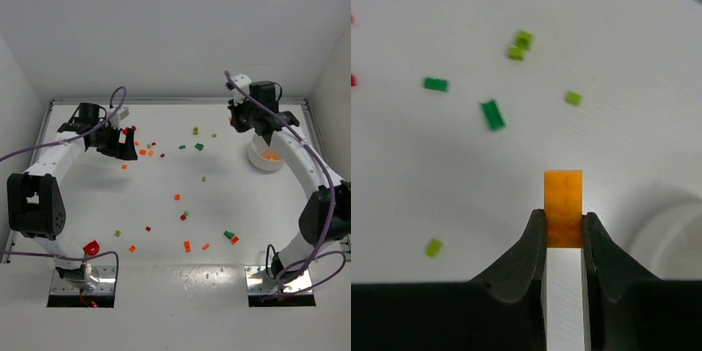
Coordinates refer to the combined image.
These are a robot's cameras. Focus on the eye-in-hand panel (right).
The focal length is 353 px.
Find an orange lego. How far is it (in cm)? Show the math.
Pixel: (563, 191)
Edge pixels: (563, 170), (563, 247)
Size in pixels = 247 - 170 = 77 px
Physical size ~ 3.1 cm
Distance = focal length * physical size / size in pixels = 353 * 3.1 / 77 = 14.2 cm
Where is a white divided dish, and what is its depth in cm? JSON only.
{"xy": [684, 216], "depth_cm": 29.3}
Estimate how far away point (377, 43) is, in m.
0.358
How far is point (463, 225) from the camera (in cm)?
35.6
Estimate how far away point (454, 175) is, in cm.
35.9
